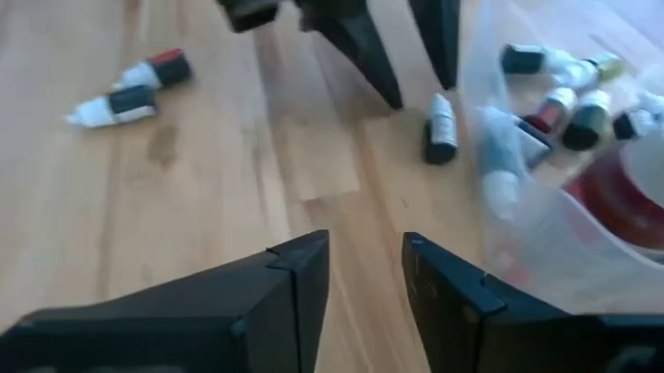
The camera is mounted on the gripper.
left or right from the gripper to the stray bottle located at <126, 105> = left
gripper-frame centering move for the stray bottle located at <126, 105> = 13.8 centimeters to the left and 3.2 centimeters up
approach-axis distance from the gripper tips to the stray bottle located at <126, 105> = 10.9 centimeters
